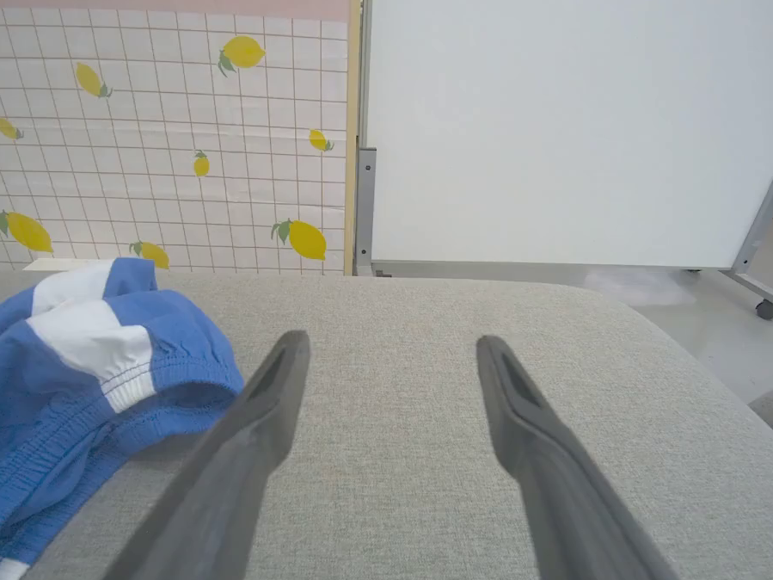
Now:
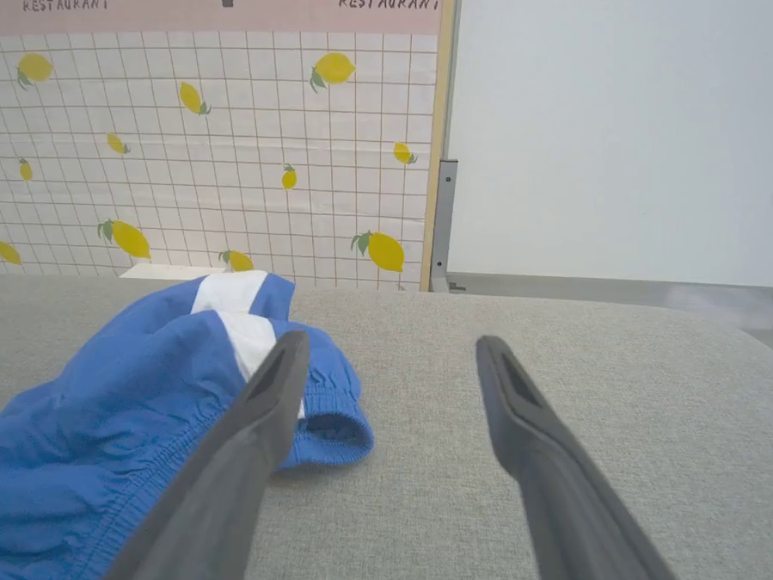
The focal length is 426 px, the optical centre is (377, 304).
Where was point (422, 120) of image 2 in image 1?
[336, 107]
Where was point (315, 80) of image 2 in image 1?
[223, 64]
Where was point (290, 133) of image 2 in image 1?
[199, 118]
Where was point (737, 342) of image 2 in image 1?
[610, 310]
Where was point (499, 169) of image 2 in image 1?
[416, 158]
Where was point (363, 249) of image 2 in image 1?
[283, 237]
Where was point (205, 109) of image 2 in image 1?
[105, 92]
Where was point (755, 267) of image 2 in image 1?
[647, 247]
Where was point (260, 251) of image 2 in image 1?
[174, 242]
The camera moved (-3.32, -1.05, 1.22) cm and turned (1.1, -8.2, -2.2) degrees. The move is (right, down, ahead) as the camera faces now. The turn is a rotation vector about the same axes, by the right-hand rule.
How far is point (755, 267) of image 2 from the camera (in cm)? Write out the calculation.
In image 1: (647, 247)
Lens distortion: too large to triangulate
Depth by eye ≈ 105.4 cm
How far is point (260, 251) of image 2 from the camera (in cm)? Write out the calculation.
In image 1: (174, 242)
Lens distortion: small
Without the rotation = (174, 242) rotated by (-1.1, 8.2, 2.2) degrees = (247, 247)
Shift in x = 247 − 260 = -13 px
Pixels from centre = 247 − 377 = -130 px
Depth = (focal length × move right − pixels from centre × move ahead) / shift = (426 × (-3.32) − (-130) × 1.22) / (-13) = (-1414.32 − (-158.6)) / (-13) = -1255.72 / (-13) = 96.6 cm
